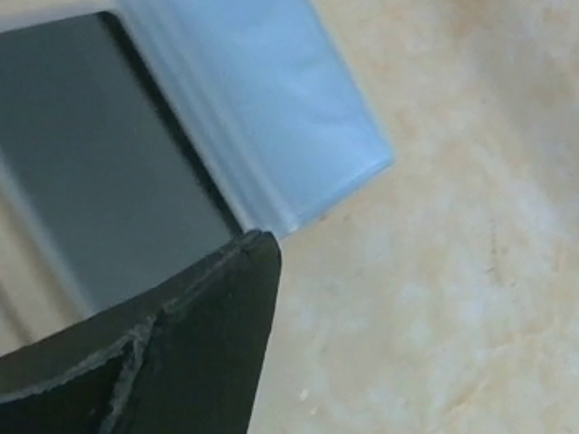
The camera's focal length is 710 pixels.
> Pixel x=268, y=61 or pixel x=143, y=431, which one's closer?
pixel x=143, y=431
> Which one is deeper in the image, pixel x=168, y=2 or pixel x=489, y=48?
pixel x=489, y=48
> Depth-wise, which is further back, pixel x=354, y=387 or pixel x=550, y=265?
pixel x=550, y=265
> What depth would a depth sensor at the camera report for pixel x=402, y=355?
27.2 centimetres
